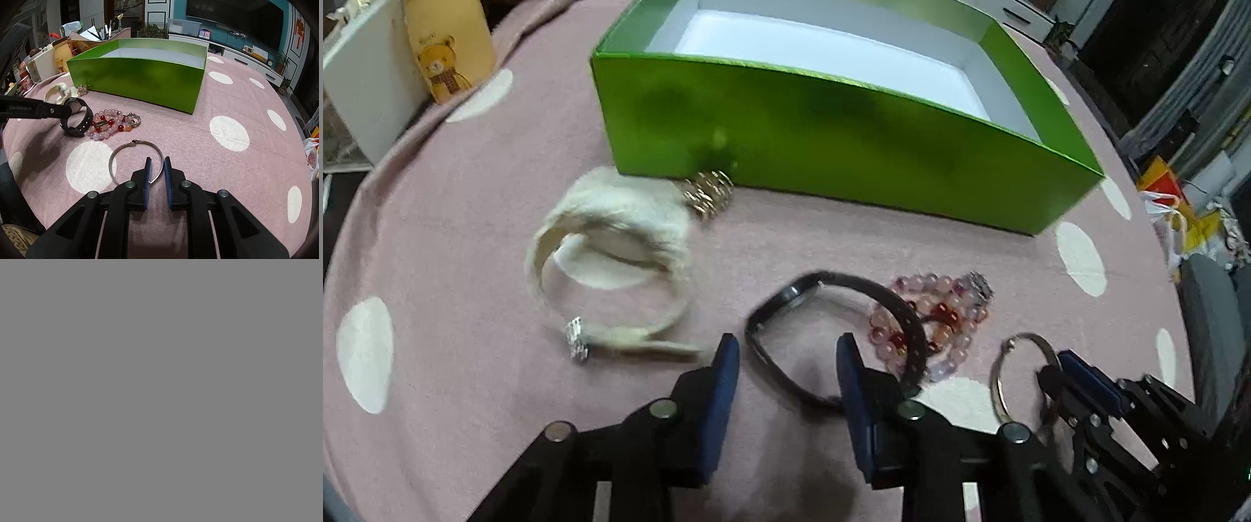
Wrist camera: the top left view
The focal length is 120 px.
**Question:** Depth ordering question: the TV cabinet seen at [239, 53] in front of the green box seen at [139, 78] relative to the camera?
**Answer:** No.

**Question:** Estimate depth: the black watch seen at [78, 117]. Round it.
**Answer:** Its depth is about 17cm.

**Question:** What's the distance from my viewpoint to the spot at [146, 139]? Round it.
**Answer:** Its depth is about 15cm.

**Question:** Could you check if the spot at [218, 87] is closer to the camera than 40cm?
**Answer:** Yes.

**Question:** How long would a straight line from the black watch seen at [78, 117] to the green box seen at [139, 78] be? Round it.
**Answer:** The distance is about 12cm.

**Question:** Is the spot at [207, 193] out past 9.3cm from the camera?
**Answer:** No.

